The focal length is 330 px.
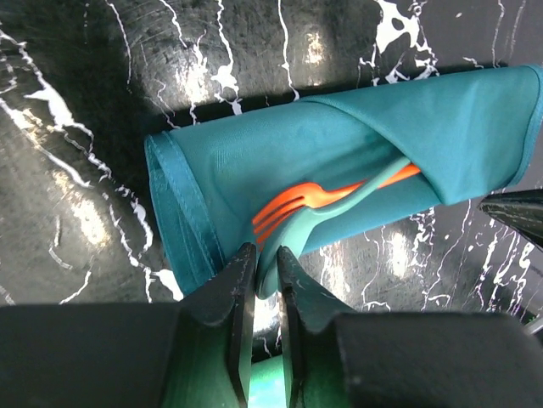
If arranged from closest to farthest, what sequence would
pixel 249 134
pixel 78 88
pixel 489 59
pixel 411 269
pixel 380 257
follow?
pixel 78 88 < pixel 249 134 < pixel 489 59 < pixel 380 257 < pixel 411 269

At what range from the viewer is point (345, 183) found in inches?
6.95

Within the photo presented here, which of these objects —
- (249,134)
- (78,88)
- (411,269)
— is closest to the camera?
(78,88)

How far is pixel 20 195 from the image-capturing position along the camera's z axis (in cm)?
12.8

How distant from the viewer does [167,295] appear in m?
0.181

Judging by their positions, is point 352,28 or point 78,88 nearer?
point 78,88

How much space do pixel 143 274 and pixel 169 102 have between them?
0.287ft

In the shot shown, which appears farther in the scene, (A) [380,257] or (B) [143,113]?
(A) [380,257]

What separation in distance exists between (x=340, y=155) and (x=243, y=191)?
0.056 metres

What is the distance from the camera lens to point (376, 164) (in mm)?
181

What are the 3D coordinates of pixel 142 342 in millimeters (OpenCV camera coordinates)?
(-13, 14, 34)

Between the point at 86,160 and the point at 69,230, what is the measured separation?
33mm

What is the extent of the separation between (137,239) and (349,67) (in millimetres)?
134

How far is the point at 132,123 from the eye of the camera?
13.3 cm

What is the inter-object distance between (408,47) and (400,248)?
14.6 centimetres

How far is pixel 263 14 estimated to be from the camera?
136 mm

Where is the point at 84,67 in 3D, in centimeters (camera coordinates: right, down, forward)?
(-6.8, -5.0, 11.8)

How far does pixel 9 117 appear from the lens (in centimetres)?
11.5

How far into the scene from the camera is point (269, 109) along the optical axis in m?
0.149

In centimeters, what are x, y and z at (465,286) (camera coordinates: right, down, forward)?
(20.1, 8.2, 34.2)

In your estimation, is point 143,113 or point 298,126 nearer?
point 143,113

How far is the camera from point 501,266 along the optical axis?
0.358 meters

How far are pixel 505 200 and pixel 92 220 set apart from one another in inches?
10.10
